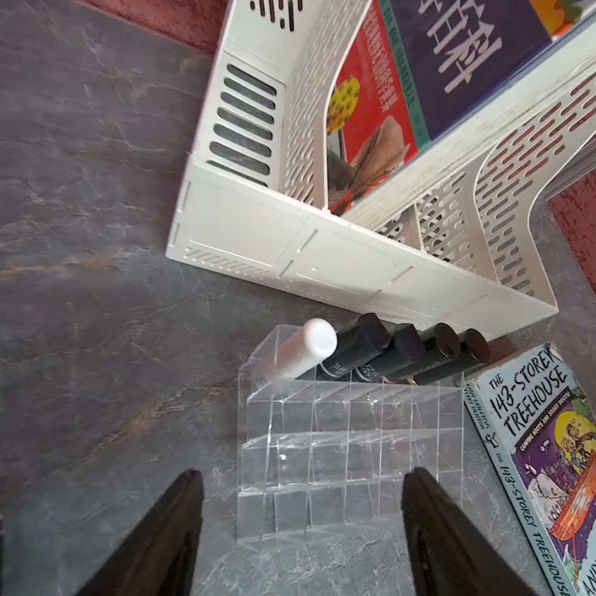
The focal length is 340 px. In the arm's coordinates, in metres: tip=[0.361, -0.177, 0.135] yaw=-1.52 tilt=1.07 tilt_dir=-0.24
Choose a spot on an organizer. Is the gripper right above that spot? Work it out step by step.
Organizer: at (454, 288)
Where the gripper would land: (200, 496)
Gap right in the image ≈ 0.163 m
Gap up in the image ≈ 0.135 m
Image right, in the arm's axes = (cos(yaw), sin(yaw)) = (cos(-1.52), sin(-1.52)) = (0.051, -0.999)
Image up, in the arm's axes = (-sin(yaw), cos(yaw)) = (0.999, 0.051)
Move = gap right × image right + gap up × image up = 0.163 × (0.051, -0.999) + 0.135 × (0.999, 0.051) = (0.143, -0.156) m
New position = tip + move = (0.361, -0.177) + (0.143, -0.156) = (0.504, -0.333) m
Distance to move = √(0.143² + (-0.156)²) = 0.212 m
Lined up (within 0.02 m)? 0.212 ≥ 0.02, so no
